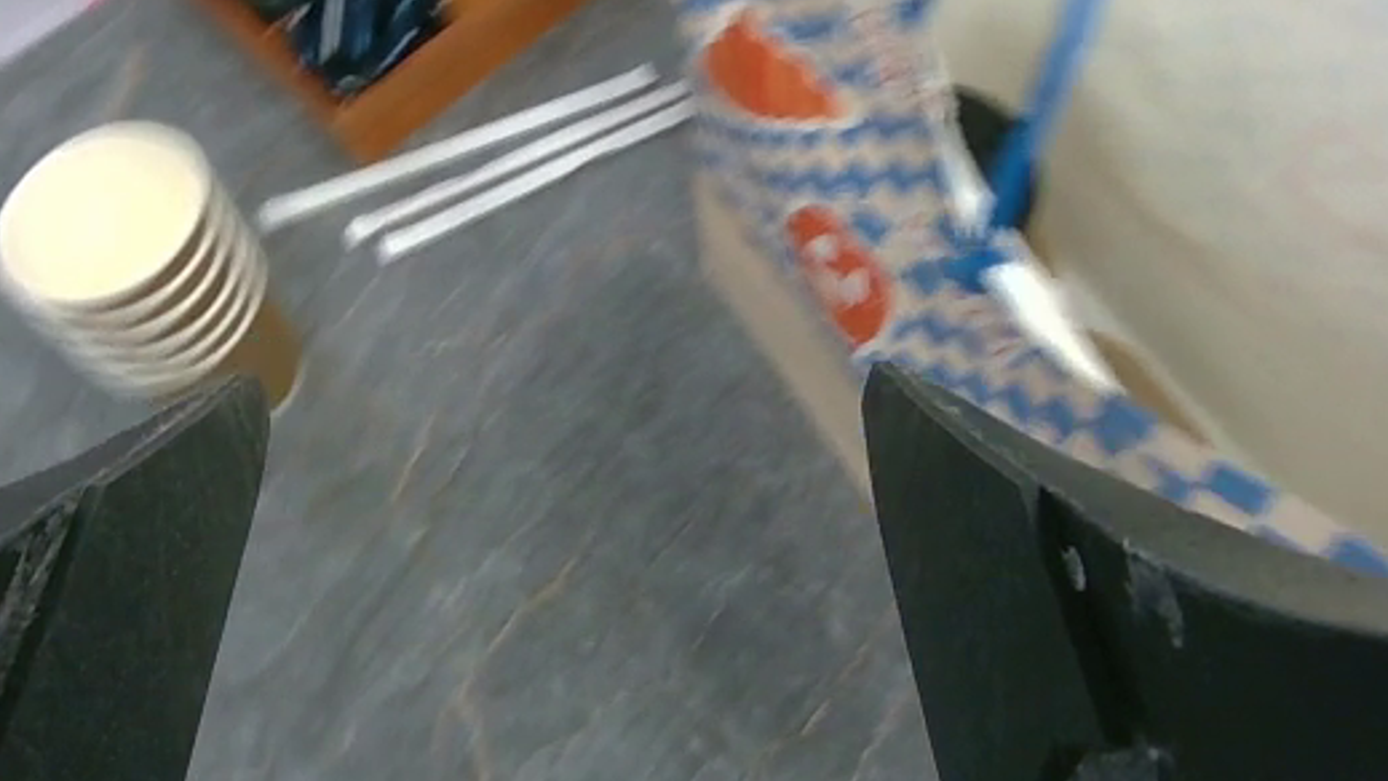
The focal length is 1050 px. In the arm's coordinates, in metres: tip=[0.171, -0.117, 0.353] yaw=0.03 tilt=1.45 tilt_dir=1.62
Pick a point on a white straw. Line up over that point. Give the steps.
White straw: at (402, 242)
Going straight down, the gripper lands at: (696, 741)
Error right in the image ≈ -0.146 m
Error up in the image ≈ 0.257 m
Image right, in the arm's axes = (cos(yaw), sin(yaw)) = (cos(0.03), sin(0.03)) = (1.000, 0.030)
Image up, in the arm's axes = (-sin(yaw), cos(yaw)) = (-0.030, 1.000)
Move = error right × image right + error up × image up = -0.146 × (1.000, 0.030) + 0.257 × (-0.030, 1.000) = (-0.154, 0.253) m
New position = tip + move = (0.171, -0.117) + (-0.154, 0.253) = (0.017, 0.136) m
Distance to move = √((-0.154)² + 0.253²) = 0.296 m
Lined up before the move (within 0.02 m)? 0.296 ≥ 0.02, so no
